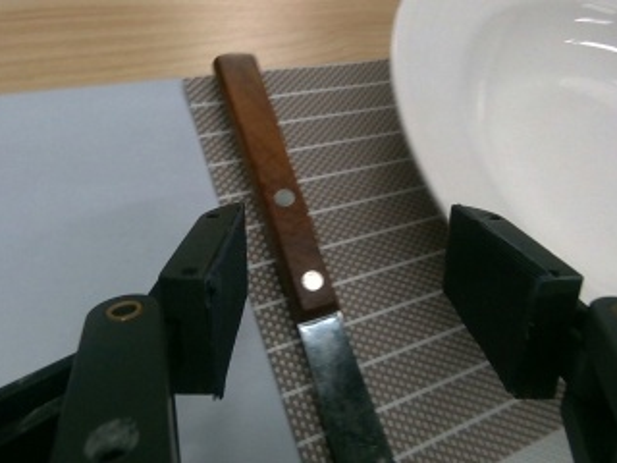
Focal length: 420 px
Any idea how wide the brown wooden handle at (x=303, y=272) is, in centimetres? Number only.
1.3

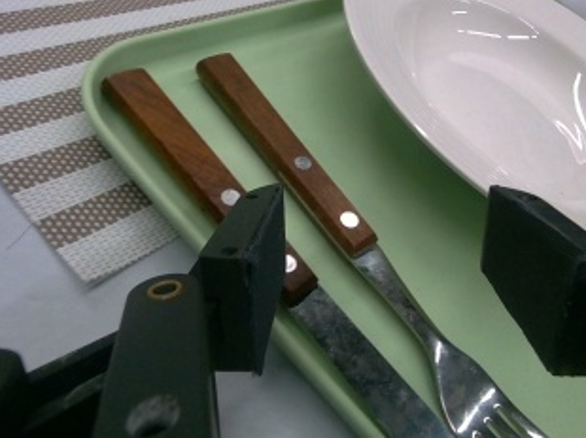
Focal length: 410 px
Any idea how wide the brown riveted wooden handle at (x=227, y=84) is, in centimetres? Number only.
1.4

